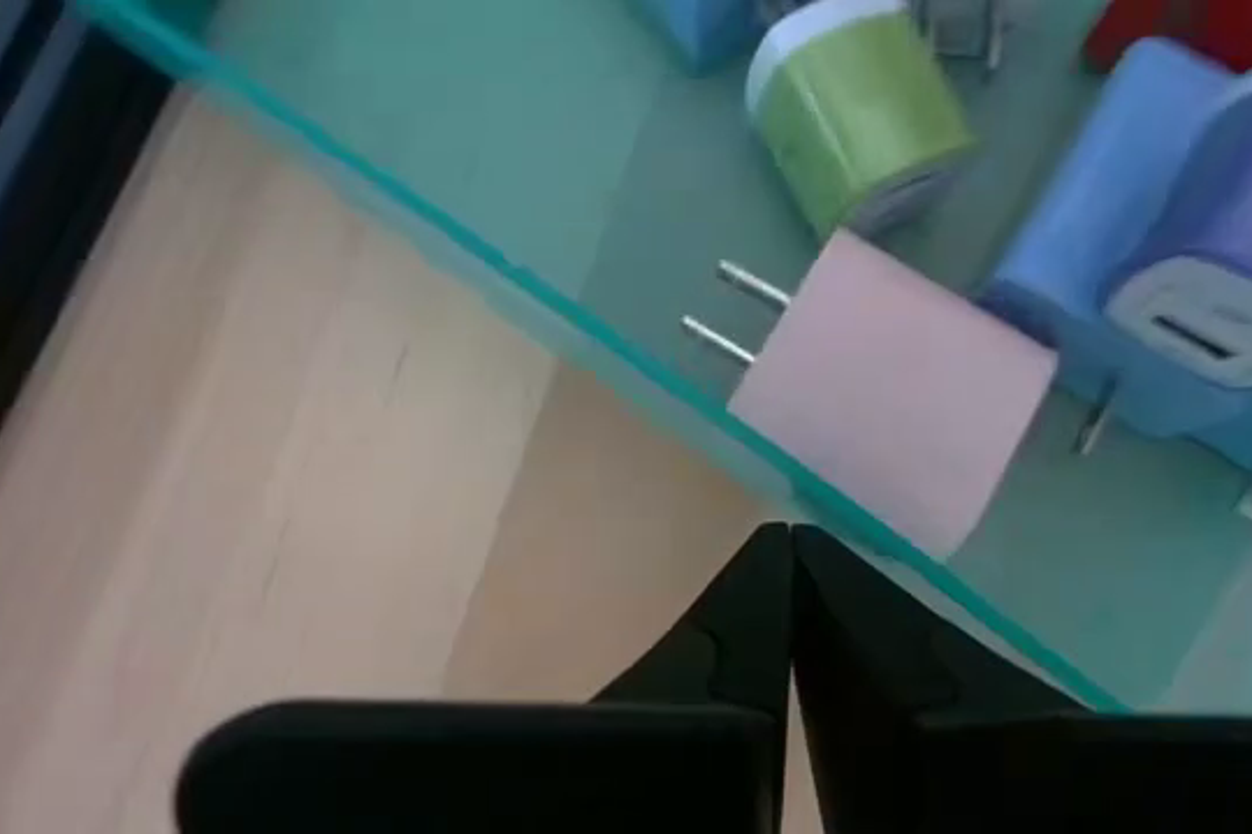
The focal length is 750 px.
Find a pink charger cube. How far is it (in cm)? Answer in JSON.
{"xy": [907, 388], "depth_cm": 11.4}
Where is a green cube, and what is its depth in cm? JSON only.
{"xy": [859, 105], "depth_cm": 12.9}
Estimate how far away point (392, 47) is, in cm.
16.3
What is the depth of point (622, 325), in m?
0.151
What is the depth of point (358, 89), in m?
0.161
